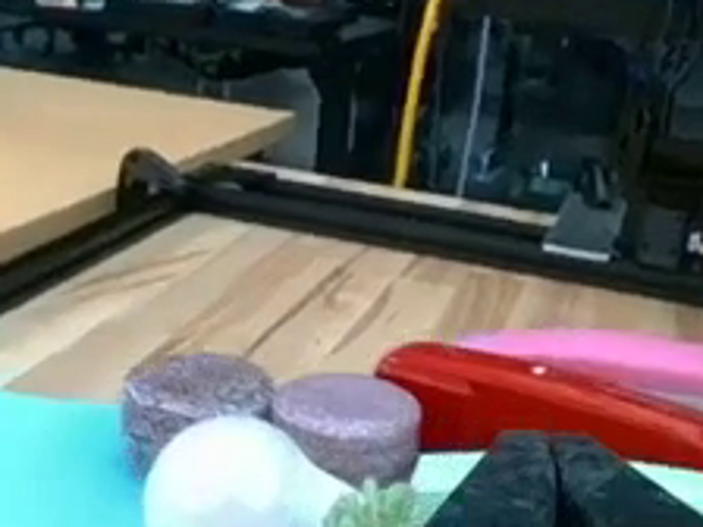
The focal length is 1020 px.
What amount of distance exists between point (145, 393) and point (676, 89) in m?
0.430

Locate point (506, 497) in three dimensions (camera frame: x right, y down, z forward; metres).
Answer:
(0.013, 0.020, 0.086)

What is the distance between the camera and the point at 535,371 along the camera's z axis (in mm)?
407

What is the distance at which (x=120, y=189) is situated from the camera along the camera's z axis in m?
0.827

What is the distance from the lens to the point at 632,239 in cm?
73.7

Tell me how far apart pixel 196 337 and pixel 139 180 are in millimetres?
265

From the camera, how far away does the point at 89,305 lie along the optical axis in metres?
0.614

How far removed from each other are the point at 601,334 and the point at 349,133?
2163 mm

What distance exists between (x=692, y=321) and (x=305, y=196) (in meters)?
0.325

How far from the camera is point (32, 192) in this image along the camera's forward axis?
2.622ft

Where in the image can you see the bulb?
(236, 484)

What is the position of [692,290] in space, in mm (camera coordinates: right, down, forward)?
(244, 19, 712)

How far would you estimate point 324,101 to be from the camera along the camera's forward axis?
8.061 ft

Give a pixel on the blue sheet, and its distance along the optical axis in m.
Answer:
(26, 490), 0.405 m

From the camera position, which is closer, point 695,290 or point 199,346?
point 199,346

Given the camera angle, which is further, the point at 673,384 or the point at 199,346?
the point at 199,346

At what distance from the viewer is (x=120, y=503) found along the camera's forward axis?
402 millimetres

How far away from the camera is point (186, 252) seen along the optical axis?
723 millimetres

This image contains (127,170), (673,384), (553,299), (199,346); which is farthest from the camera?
(127,170)
